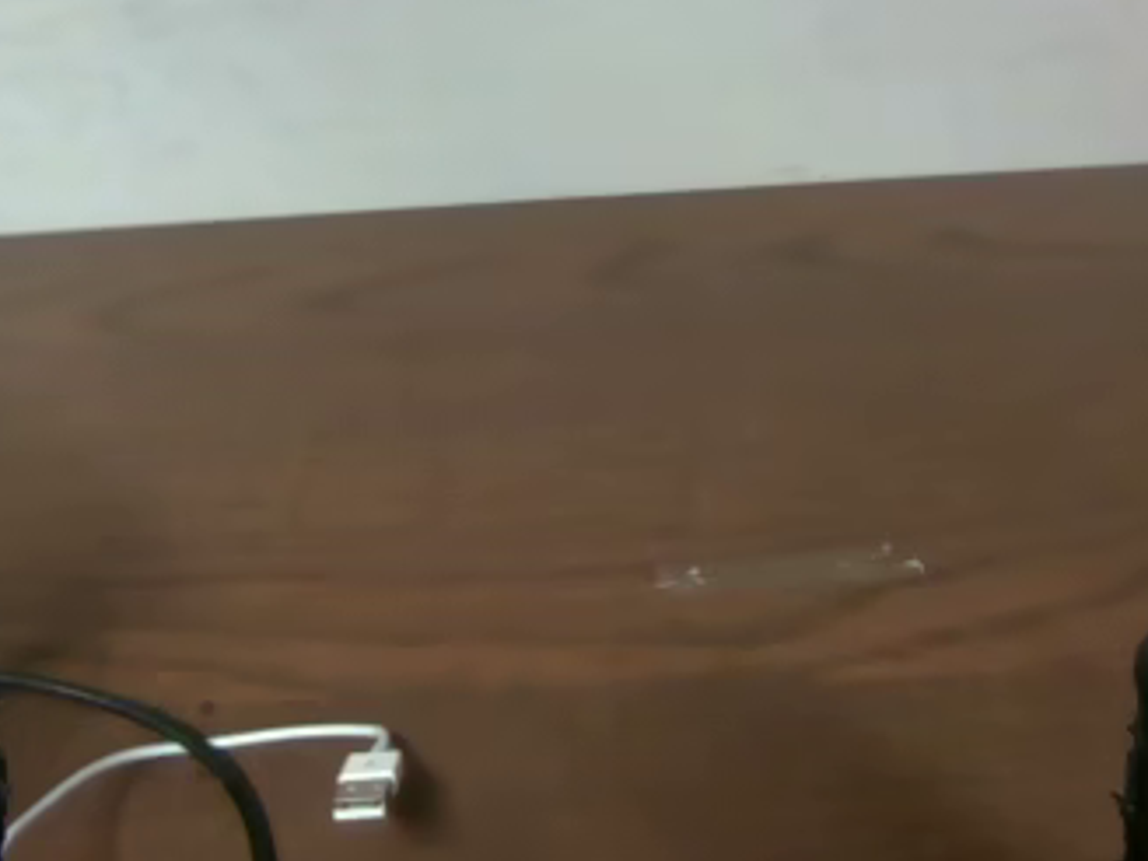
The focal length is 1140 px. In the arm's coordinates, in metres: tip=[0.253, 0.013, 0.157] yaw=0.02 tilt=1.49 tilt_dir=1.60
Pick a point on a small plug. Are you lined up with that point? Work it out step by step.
Small plug: pixel (365, 792)
Spot straight below the gripper: below the image
Error right in the image ≈ -0.062 m
Error up in the image ≈ 0.140 m
Image right, in the arm's axes = (cos(yaw), sin(yaw)) = (cos(0.02), sin(0.02)) = (1.000, 0.020)
Image up, in the arm's axes = (-sin(yaw), cos(yaw)) = (-0.020, 1.000)
Move = error right × image right + error up × image up = -0.062 × (1.000, 0.020) + 0.140 × (-0.020, 1.000) = (-0.065, 0.139) m
Target = tip + move = (0.253, 0.013) + (-0.065, 0.139) = (0.188, 0.152) m
Distance to move = √((-0.065)² + 0.139²) = 0.153 m
Lined up (within 0.02 m)? 0.153 ≥ 0.02, so no
